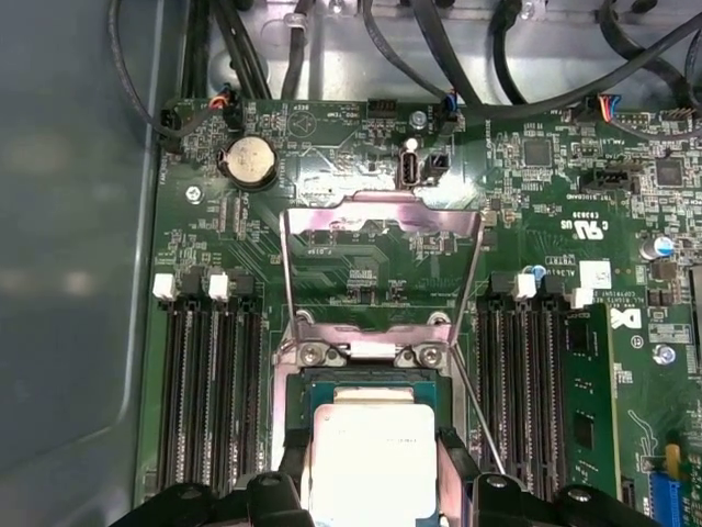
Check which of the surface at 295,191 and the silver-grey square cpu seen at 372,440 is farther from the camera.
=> In this photo, of the surface at 295,191 and the silver-grey square cpu seen at 372,440, the more distant one is the surface at 295,191.
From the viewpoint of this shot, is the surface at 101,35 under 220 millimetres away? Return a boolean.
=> true
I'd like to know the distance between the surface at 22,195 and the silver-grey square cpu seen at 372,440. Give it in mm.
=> The surface at 22,195 and the silver-grey square cpu seen at 372,440 sit about 125 millimetres from each other.
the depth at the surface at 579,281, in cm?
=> Relative to the camera, the surface at 579,281 sits at a depth of 18.0 centimetres.
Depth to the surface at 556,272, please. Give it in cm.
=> In this image, the depth of the surface at 556,272 is roughly 18.1 centimetres.
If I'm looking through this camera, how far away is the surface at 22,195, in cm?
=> The z-distance from the camera to the surface at 22,195 is 11.1 centimetres.
